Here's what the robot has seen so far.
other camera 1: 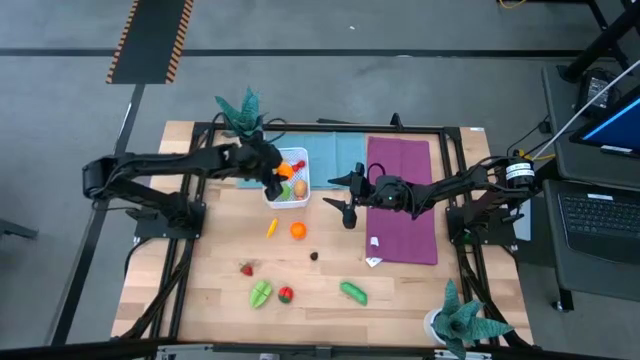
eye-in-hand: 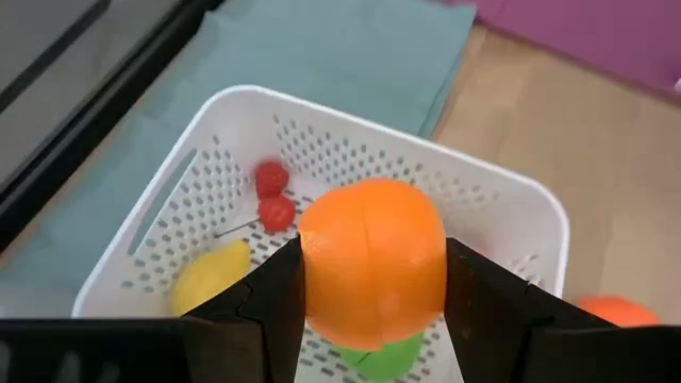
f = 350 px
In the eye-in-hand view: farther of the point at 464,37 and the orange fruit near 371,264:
point at 464,37
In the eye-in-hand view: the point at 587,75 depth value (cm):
30.3
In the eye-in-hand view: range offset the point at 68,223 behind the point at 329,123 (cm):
5.8
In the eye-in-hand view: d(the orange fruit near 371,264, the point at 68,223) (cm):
26.4
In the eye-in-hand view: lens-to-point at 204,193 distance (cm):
20.8
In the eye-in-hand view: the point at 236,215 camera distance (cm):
24.7
